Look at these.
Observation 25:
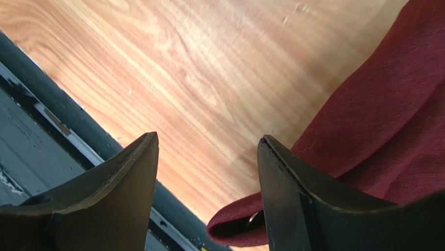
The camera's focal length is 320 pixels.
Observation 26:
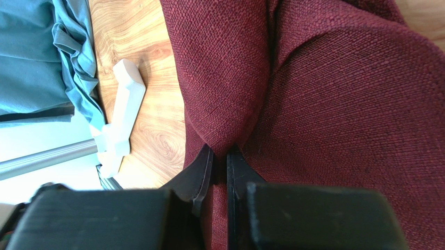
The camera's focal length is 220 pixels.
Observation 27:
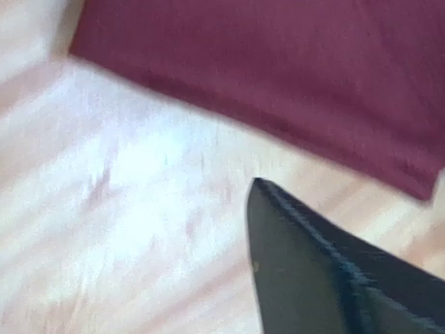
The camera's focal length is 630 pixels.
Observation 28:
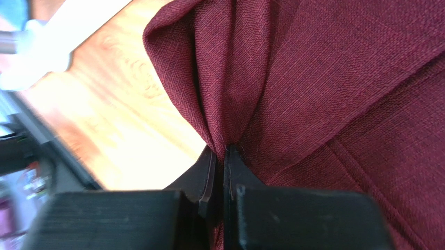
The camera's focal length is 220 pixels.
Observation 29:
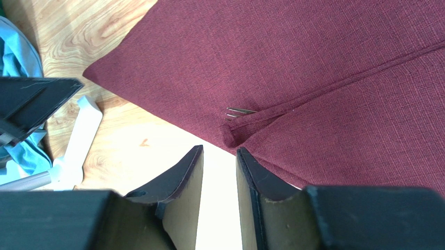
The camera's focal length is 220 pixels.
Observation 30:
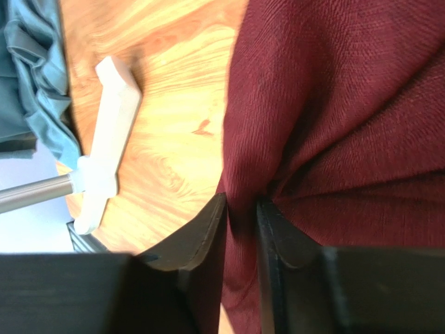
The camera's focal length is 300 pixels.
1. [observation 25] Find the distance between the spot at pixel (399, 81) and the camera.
15.2 cm
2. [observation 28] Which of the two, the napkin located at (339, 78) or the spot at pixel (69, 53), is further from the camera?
The spot at pixel (69, 53)
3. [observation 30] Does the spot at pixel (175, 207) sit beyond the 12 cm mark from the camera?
Yep
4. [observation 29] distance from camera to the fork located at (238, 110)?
21.1 cm
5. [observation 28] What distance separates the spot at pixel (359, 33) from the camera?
9.8 cm
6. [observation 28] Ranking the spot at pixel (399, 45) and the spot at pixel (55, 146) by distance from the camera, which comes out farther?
The spot at pixel (55, 146)
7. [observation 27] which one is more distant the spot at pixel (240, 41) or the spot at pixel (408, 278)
The spot at pixel (240, 41)
